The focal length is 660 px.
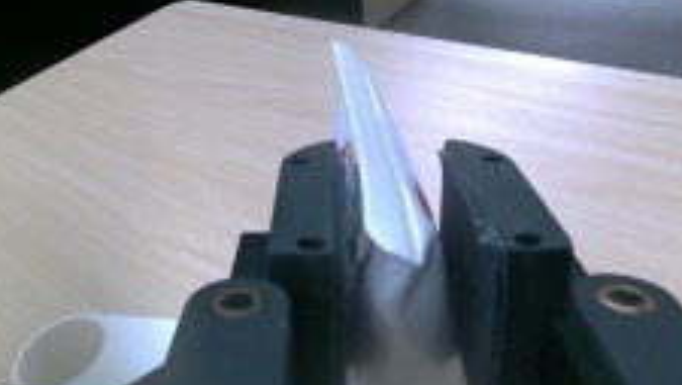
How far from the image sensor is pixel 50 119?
466 millimetres

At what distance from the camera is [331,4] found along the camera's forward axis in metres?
1.363

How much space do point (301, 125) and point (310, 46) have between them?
10.6cm

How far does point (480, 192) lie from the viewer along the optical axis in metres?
0.087

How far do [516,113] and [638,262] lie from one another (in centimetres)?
12.2

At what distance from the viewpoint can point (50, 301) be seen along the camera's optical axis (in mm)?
312

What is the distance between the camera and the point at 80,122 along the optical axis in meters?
0.451

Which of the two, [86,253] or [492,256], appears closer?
[492,256]

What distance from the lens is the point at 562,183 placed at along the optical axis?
0.310 metres

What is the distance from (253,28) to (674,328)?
0.494 m

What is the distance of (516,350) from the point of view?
7.8 cm

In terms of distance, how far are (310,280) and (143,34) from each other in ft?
1.739

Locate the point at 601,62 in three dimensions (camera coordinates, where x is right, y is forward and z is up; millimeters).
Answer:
(607, 1524, 305)

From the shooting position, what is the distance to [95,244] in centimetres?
34.2

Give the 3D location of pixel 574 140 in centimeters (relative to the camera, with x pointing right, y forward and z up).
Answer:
(11.8, 33.3, 2.6)

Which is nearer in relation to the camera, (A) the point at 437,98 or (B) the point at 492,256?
(B) the point at 492,256

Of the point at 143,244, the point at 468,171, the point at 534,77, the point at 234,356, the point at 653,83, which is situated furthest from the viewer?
the point at 534,77

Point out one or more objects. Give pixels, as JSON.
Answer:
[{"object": "tube", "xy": [374, 150]}]
